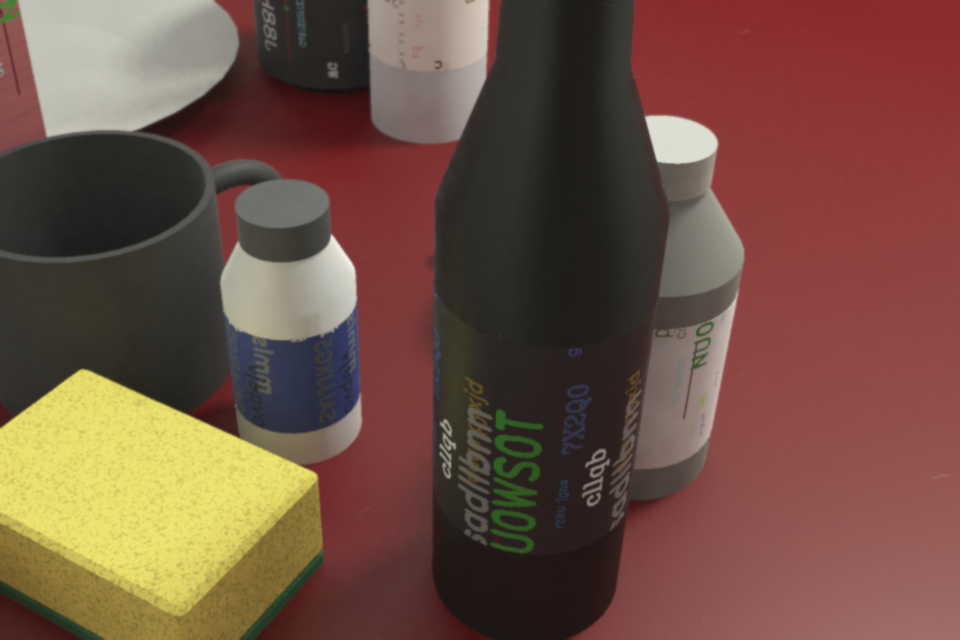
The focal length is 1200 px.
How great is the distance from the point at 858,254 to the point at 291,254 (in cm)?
28.3

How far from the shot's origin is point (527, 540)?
0.338 metres

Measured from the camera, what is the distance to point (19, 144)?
45.0cm

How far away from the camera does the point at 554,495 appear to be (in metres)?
0.327

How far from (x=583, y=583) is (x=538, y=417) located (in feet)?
0.233

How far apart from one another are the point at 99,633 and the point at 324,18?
0.370 metres

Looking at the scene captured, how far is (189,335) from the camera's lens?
429 mm

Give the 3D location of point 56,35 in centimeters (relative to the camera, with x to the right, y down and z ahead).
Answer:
(-24.6, -16.5, 69.8)

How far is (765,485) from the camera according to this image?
0.423m

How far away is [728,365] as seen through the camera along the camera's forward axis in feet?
1.565

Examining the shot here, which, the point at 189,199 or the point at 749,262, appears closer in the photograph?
the point at 189,199

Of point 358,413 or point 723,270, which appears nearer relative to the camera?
point 723,270

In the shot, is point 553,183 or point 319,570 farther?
point 319,570

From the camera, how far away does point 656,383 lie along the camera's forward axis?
38.4 cm

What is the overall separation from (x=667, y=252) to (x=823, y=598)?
123 millimetres

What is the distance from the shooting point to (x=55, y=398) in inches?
15.32

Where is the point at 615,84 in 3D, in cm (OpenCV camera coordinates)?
(3.1, -5.4, 27.4)

